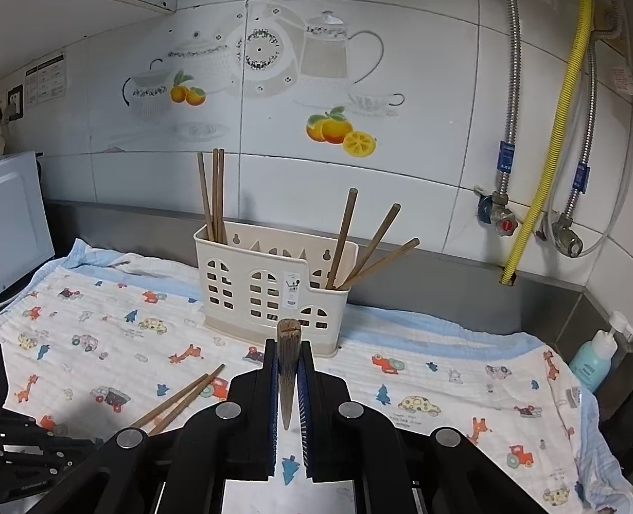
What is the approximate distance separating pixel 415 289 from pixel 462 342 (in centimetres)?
12.0

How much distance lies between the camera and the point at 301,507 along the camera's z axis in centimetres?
22.3

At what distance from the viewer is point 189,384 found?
0.333 m

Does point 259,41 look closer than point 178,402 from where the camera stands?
No

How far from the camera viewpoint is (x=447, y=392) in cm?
36.3

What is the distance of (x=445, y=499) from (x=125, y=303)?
51.6cm

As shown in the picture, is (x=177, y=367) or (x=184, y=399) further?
(x=177, y=367)

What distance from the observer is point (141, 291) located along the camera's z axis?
0.474 m

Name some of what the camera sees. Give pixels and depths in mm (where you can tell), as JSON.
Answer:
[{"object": "utensil cup", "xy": [632, 432]}, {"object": "holder", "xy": [273, 290], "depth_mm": 369}, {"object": "bottle", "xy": [595, 357]}]

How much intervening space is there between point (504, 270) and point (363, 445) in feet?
1.595

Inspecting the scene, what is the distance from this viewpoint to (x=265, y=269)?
35.5cm

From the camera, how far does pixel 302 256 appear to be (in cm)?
40.8

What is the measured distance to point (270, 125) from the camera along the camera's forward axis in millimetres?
432

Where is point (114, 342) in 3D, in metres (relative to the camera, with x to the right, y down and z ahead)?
(-0.279, 0.119, 0.365)

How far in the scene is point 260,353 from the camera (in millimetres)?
400

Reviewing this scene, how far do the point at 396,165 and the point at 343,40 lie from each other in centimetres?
19.4

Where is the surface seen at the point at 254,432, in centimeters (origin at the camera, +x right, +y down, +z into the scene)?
(-1.5, 4.3, 6.9)

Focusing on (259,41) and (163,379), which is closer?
(163,379)
